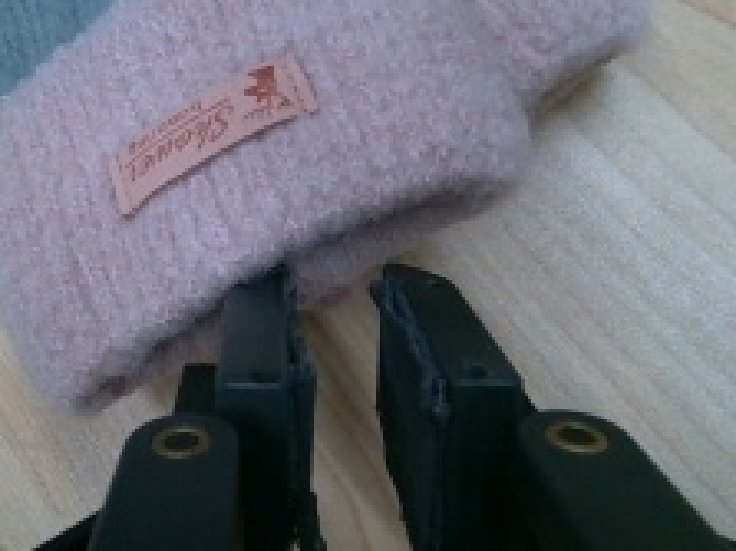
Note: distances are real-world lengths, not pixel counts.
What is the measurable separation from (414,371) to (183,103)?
57 millimetres

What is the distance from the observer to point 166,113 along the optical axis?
108 mm

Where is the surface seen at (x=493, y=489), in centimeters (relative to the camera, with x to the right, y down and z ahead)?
(1.3, 2.2, 7.6)

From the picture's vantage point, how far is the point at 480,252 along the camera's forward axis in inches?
5.14

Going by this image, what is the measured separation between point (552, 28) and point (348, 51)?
1.39 inches

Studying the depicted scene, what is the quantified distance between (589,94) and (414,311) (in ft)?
0.23

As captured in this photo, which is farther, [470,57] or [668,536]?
[470,57]

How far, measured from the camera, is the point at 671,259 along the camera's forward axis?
131 millimetres

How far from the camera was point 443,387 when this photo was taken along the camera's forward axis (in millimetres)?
76

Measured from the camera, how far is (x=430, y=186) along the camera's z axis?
106mm

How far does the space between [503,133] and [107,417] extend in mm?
82

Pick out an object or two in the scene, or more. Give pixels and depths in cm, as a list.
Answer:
- pink cuff (235, 209): 10.4 cm
- small orange label (209, 133): 10.6 cm

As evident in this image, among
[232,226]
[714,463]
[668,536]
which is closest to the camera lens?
[668,536]

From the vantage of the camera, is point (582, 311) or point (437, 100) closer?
point (437, 100)

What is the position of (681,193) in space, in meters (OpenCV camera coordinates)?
(0.054, -0.014, 0.133)

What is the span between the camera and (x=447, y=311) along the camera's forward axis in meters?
0.09

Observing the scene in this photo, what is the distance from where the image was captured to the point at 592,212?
5.21 inches

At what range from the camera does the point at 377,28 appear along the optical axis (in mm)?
109
